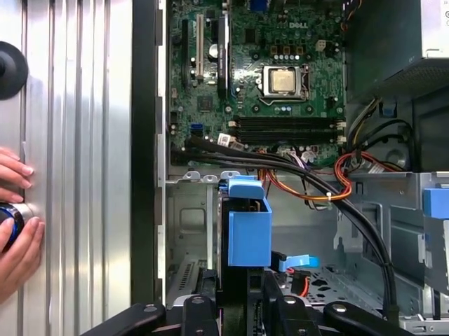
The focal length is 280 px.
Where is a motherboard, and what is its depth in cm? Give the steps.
Position in the image: (256, 71)
Opposite edges: (170, 82), (343, 82)
Span in pixels = 343 - 170 = 173 px
True span ≈ 24.3 cm
Depth = focal length · true span / span in pixels = 280 · 24.3 / 173 = 39.3 cm
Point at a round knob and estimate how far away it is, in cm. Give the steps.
Position in the image: (12, 61)
Opposite edges: (14, 45), (14, 95)
Span in pixels = 95 - 45 = 50 px
True span ≈ 7.1 cm
Depth = focal length · true span / span in pixels = 280 · 7.1 / 50 = 39.8 cm
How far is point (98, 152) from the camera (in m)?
0.396
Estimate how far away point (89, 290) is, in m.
0.392
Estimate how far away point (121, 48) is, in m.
0.400
